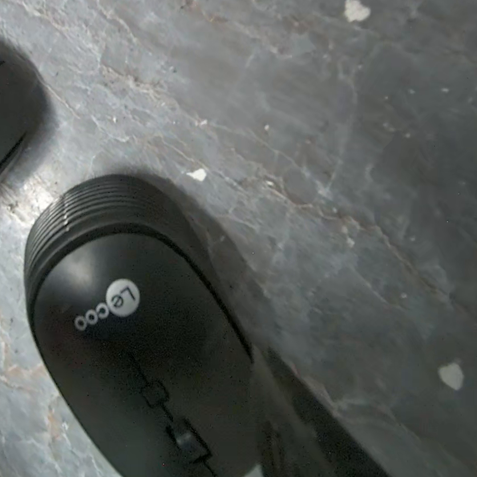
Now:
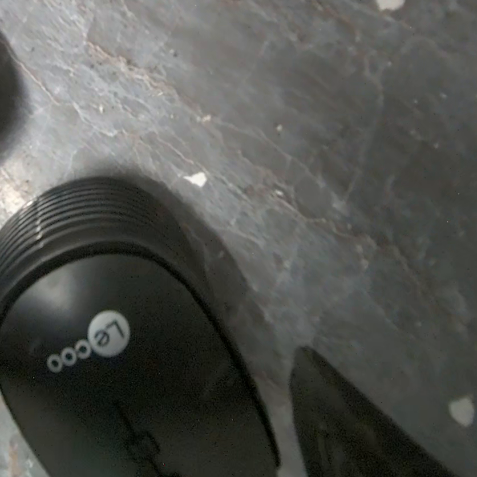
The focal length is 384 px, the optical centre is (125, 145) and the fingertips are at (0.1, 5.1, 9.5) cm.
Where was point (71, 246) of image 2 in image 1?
[90, 228]
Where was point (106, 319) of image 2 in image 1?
[120, 285]
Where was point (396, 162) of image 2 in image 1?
[373, 151]
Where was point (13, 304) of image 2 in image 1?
[46, 277]
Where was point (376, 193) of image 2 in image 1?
[357, 179]
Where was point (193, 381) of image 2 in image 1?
[195, 339]
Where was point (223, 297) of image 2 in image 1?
[225, 276]
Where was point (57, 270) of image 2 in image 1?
[80, 248]
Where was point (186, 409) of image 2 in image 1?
[190, 362]
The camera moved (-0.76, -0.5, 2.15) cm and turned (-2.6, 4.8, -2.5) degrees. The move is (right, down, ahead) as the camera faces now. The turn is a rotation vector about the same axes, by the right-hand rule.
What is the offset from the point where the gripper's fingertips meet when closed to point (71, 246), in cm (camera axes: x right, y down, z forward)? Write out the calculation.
In image 1: (90, 228)
Lens distortion: small
Corrected for the turn = (90, 228) rotated by (2.6, -4.8, 2.5) degrees = (54, 208)
Parallax in y = 208 - 246 = -38 px
Pixels from centre = 208 - 145 = 63 px
Depth = (focal length × move down - pixels from centre × move ahead) / parallax = (384 × (-0.5) - 63 × 2.15) / (-38) = (-192 - 135.45) / (-38) = -327.45 / (-38) = 8.6 cm
Right of the camera ≈ -1.2 cm
Down from the camera ≈ 2.1 cm
From the fingertips = (right, down, depth) - fingertips = (-1.2, 2.1, 8.6) - (0.1, 5.1, 9.5) = (-1.3, -3.0, -0.9) cm
If I closed now, would that point be between the fingertips? no
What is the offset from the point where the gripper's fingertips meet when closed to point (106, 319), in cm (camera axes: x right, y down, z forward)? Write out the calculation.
In image 1: (120, 285)
Lens distortion: small
Corrected for the turn = (120, 285) rotated by (2.6, -4.8, 2.5) degrees = (82, 265)
Parallax in y = 265 - 319 = -54 px
Pixels from centre = 265 - 145 = 120 px
Depth = (focal length × move down - pixels from centre × move ahead) / parallax = (384 × (-0.5) - 120 × 2.15) / (-54) = (-192 - 258) / (-54) = -450 / (-54) = 8.3 cm
Right of the camera ≈ -0.4 cm
Down from the camera ≈ 3.5 cm
From the fingertips = (right, down, depth) - fingertips = (-0.4, 3.5, 8.3) - (0.1, 5.1, 9.5) = (-0.5, -1.6, -1.2) cm
If I closed now, would that point be between the fingertips? no
